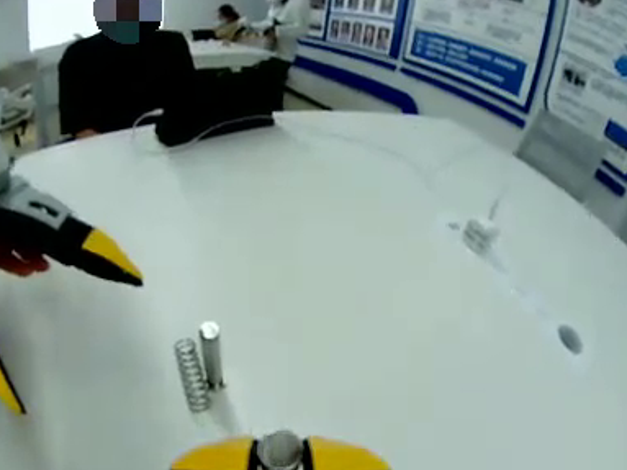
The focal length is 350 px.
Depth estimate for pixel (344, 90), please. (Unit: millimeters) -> approx. 3356 mm
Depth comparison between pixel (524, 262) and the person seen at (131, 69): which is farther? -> the person seen at (131, 69)
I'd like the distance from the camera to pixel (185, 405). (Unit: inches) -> approx. 7.6 in
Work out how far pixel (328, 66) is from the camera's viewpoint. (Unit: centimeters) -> approx. 347.6 cm
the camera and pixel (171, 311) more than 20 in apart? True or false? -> false
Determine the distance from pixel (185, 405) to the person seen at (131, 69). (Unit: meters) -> approx. 0.916 m
